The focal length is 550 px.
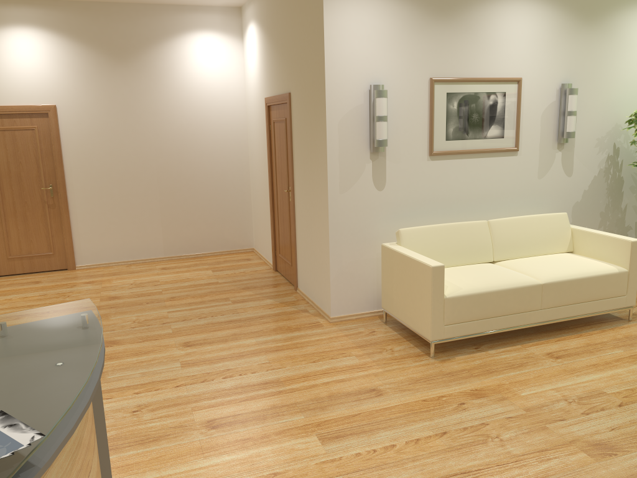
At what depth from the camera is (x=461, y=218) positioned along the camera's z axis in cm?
538

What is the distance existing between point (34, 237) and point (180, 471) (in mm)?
5191

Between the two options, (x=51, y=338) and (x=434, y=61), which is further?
(x=434, y=61)

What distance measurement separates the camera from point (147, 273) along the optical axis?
23.0 ft

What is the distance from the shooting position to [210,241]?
784cm

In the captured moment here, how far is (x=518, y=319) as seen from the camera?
4.49m

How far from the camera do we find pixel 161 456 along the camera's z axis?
10.2ft

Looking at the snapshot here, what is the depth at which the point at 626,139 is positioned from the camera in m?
5.88

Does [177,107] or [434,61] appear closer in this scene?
[434,61]

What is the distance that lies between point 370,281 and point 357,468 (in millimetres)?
2384

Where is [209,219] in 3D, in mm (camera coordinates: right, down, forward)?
(-1538, -276, 7770)

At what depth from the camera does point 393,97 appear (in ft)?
16.1

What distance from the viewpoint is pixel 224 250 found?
312 inches

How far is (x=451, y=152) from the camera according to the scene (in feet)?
17.0

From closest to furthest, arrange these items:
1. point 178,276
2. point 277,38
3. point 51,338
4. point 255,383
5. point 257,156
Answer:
point 51,338 → point 255,383 → point 277,38 → point 178,276 → point 257,156

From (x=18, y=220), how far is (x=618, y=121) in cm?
711

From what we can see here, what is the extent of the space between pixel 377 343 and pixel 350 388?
819 mm

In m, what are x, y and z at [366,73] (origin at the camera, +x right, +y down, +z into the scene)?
(0.42, -1.44, 4.78)

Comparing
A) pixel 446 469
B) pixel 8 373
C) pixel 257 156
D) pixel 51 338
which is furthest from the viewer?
pixel 257 156

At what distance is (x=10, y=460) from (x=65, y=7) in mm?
6885

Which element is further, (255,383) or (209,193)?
(209,193)

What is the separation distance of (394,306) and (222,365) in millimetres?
1546

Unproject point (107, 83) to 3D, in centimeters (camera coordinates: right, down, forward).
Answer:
(-268, -198, 702)
